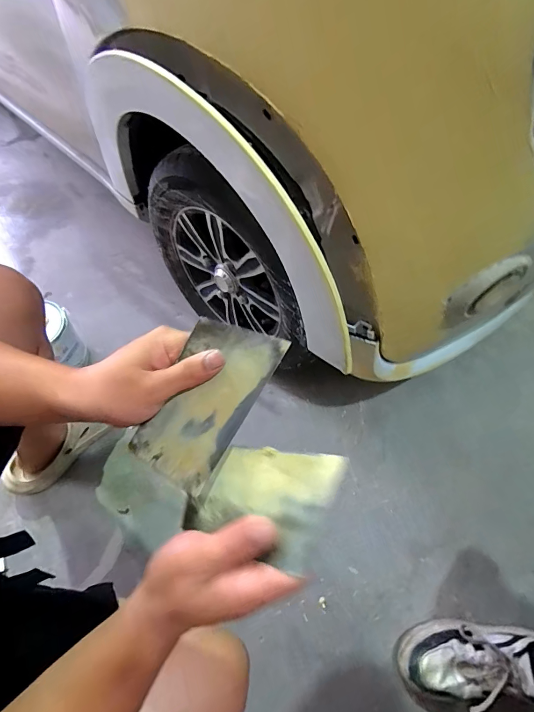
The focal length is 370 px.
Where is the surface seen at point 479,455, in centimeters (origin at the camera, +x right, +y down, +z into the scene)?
(49.6, 23.3, 86.8)

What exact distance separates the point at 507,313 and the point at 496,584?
0.548 metres

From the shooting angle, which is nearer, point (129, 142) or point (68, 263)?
point (129, 142)

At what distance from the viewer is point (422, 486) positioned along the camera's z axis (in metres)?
0.835

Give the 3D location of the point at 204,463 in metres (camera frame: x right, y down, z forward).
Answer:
(-0.053, 0.091, 0.313)

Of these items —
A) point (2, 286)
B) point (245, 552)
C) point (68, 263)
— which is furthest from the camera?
point (68, 263)

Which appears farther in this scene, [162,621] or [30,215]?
[30,215]

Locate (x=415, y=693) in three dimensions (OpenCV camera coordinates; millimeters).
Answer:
(251, 570, 627)

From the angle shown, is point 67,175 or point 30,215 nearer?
point 30,215

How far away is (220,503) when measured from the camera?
0.297m

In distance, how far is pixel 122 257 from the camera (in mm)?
1091

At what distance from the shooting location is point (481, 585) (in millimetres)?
732

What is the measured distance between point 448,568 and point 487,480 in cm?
21.7

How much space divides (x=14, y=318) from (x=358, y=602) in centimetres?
74.6

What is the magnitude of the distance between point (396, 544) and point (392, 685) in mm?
222

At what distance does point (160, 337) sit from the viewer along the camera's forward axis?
0.991 ft

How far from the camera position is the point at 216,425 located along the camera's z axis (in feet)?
1.019

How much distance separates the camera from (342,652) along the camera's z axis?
2.139ft

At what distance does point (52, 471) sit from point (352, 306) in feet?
2.165

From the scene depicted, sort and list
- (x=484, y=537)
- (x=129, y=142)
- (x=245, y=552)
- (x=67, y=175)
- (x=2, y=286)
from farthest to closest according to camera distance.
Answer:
(x=67, y=175) → (x=484, y=537) → (x=129, y=142) → (x=2, y=286) → (x=245, y=552)

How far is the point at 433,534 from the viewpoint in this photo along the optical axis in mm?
772

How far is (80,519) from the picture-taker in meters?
0.745

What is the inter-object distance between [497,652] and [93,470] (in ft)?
2.636
